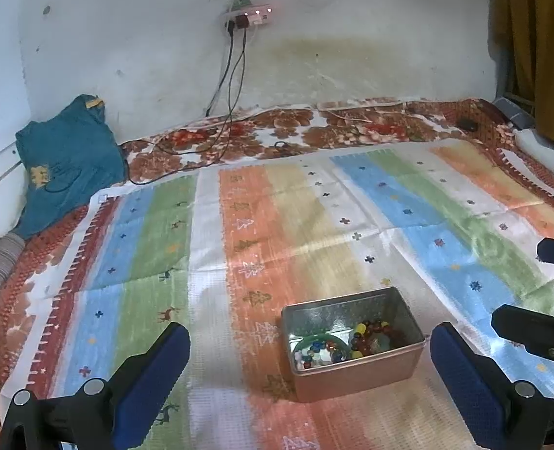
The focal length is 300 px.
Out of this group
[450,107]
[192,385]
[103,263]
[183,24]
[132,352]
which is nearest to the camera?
[192,385]

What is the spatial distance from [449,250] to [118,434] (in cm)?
52.4

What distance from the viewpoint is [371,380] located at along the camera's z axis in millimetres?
270

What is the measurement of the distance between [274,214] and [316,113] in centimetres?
58.5

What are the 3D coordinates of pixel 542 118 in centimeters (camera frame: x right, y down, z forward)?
(94.9, -41.7, 71.5)

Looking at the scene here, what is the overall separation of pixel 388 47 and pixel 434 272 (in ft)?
3.185

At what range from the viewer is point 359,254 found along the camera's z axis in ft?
1.554

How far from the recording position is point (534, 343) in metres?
0.083

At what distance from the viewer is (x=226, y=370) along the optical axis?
0.317 meters

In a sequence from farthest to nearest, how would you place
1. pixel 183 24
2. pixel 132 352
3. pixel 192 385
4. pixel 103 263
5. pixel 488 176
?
pixel 183 24, pixel 488 176, pixel 103 263, pixel 132 352, pixel 192 385

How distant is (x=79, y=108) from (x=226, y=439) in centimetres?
117.7

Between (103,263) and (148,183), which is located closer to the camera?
(103,263)

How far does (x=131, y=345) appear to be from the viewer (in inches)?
14.09

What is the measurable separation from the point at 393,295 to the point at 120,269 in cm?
46.3

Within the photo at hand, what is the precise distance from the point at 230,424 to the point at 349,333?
0.598ft

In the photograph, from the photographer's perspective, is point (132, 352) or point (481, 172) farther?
point (481, 172)

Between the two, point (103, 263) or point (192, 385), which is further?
point (103, 263)

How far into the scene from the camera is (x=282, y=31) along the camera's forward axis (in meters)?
0.916

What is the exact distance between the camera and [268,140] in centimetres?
94.2

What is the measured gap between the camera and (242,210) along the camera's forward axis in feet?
2.044

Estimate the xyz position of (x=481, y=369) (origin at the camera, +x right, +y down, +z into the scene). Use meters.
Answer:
(0.059, 0.042, 0.065)

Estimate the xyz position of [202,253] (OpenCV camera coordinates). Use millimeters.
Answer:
(-132, 49, 514)

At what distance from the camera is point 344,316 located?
13.45 inches
